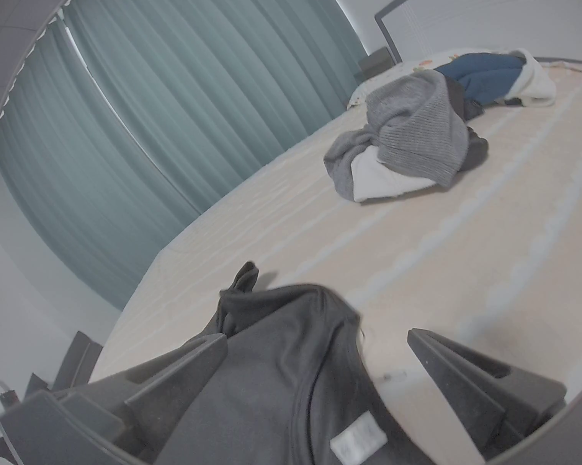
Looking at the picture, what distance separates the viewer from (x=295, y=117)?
1245mm

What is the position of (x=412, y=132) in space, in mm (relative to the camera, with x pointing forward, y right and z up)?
(168, 122, 104)

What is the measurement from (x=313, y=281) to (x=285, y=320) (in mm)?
55

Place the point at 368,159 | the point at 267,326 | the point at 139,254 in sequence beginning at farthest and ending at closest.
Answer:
the point at 139,254
the point at 368,159
the point at 267,326

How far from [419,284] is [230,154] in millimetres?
1389

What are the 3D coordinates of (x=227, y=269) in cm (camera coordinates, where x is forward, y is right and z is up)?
(35.5, -11.7, -6.8)

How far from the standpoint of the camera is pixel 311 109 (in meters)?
1.233

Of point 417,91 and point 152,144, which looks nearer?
point 417,91

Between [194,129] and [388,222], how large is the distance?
4.611 feet

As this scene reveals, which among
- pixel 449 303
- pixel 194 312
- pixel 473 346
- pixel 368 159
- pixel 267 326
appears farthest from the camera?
pixel 194 312

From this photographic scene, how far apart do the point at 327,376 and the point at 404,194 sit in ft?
0.681

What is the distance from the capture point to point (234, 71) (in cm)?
104.6

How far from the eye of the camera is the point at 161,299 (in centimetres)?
48.2

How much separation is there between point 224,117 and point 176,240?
32.57 inches

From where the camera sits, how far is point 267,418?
0.116 m

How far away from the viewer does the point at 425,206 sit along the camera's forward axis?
0.181m

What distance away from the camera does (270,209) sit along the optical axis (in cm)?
45.0

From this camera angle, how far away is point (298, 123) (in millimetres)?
1264

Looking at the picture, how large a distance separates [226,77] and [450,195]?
143.0cm

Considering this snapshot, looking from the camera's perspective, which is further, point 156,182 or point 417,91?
point 156,182

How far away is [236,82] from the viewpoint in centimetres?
108.1

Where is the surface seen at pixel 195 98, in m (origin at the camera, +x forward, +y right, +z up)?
(1.084, -0.632, 0.862)
